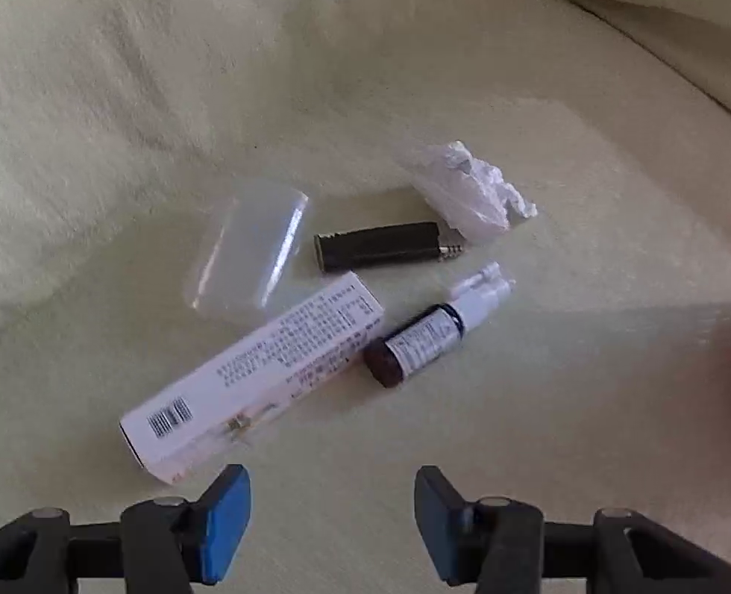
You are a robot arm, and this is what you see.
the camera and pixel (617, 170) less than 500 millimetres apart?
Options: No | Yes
Yes
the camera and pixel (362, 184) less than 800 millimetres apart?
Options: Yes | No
Yes
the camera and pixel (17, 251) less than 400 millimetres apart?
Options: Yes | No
Yes
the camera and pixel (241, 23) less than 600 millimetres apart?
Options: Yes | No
Yes
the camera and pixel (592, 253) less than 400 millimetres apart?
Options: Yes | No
Yes
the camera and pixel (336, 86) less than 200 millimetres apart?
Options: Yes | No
No
